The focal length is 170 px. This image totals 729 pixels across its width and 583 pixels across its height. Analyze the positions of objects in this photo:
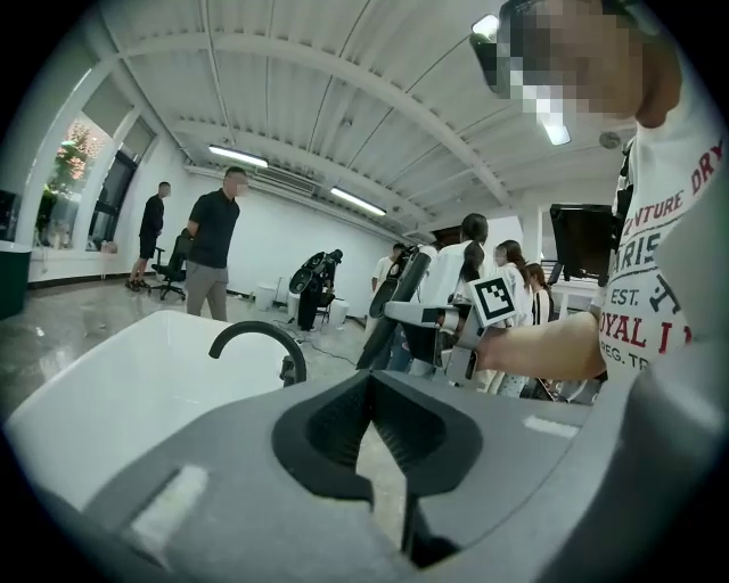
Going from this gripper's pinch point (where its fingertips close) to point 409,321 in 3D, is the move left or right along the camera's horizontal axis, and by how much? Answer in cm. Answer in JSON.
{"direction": "right", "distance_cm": 5.1}

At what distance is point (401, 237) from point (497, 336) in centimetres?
448.8

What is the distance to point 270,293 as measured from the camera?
3.022m

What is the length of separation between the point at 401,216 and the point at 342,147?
2022mm

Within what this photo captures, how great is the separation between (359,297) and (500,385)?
142.20 inches

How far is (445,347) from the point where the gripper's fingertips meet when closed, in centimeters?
16.3

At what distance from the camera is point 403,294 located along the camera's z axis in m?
0.252

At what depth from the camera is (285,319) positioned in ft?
9.427

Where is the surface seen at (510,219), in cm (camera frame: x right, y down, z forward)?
(233.1, -108.6, 217.8)

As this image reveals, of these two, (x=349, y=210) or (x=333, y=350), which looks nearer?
(x=333, y=350)

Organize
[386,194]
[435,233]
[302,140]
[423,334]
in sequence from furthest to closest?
[435,233] → [386,194] → [302,140] → [423,334]

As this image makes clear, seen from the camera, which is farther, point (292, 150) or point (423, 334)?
point (292, 150)

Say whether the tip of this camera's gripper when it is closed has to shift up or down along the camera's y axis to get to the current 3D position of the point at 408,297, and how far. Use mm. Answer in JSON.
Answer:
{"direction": "up", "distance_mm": 36}

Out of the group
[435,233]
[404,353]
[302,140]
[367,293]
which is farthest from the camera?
[367,293]

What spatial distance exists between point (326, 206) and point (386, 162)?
5.879 feet

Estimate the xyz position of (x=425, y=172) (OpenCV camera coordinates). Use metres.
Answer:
(0.879, -1.697, 2.203)

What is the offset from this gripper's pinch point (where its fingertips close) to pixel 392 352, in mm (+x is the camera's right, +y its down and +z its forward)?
(273, 656, 1649)

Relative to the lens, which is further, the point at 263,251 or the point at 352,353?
the point at 263,251

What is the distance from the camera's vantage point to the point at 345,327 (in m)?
3.561

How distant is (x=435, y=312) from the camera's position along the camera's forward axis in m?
0.219

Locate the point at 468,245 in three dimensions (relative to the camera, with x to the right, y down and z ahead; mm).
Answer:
(588, -236, 886)

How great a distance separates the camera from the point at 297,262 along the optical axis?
3.654 m

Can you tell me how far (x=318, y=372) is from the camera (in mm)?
1567

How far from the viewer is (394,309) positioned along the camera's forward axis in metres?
0.235

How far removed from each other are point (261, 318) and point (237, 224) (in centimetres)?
209.5

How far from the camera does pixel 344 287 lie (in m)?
4.209

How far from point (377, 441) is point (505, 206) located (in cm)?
315.4
